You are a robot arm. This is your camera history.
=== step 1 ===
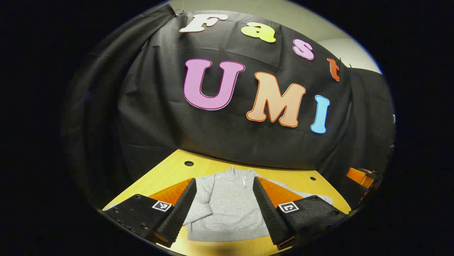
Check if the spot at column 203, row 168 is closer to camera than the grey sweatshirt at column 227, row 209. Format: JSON {"estimate": false}
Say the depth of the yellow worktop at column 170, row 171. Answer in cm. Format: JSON {"estimate_cm": 47.1}
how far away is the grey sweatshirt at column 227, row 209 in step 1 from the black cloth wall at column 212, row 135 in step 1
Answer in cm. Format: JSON {"estimate_cm": 43.5}
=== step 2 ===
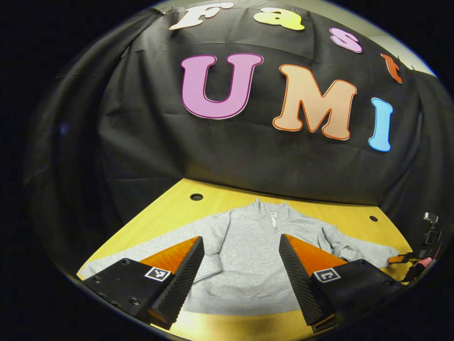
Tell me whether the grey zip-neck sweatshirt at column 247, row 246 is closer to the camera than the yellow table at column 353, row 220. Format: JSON {"estimate": true}
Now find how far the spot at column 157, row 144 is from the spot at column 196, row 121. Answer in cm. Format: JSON {"estimate_cm": 22.2}
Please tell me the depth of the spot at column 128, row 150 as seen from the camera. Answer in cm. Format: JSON {"estimate_cm": 61.0}
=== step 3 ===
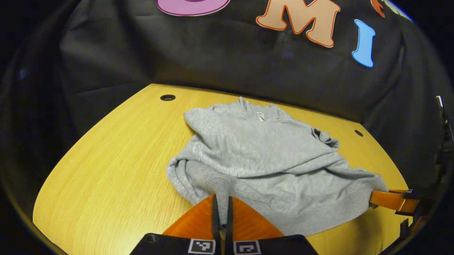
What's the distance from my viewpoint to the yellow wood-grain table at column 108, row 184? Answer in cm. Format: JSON {"estimate_cm": 20.0}
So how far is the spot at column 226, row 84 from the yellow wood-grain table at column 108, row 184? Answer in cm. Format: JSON {"estimate_cm": 51.2}
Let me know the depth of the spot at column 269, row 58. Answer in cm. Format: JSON {"estimate_cm": 48.7}
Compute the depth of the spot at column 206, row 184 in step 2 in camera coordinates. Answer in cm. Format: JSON {"estimate_cm": 68.7}
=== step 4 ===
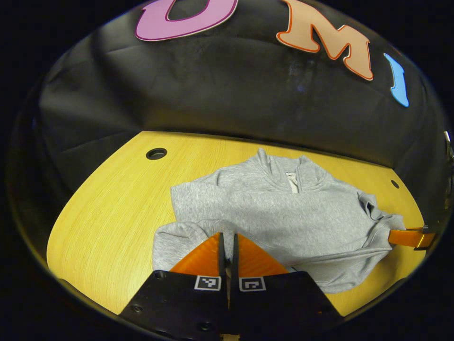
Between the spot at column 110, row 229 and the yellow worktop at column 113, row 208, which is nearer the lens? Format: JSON {"estimate": "spot at column 110, row 229"}
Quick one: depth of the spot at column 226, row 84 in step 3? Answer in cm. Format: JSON {"estimate_cm": 56.2}
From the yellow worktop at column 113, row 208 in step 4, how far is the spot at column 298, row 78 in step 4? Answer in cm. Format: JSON {"estimate_cm": 47.8}
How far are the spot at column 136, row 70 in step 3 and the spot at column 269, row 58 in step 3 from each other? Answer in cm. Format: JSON {"estimate_cm": 51.9}
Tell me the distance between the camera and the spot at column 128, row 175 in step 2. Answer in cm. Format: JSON {"estimate_cm": 64.5}
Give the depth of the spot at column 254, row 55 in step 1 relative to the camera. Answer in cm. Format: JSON {"estimate_cm": 51.9}
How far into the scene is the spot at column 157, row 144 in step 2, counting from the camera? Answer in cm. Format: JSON {"estimate_cm": 63.5}
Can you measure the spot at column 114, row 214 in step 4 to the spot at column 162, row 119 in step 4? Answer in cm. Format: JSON {"estimate_cm": 30.8}
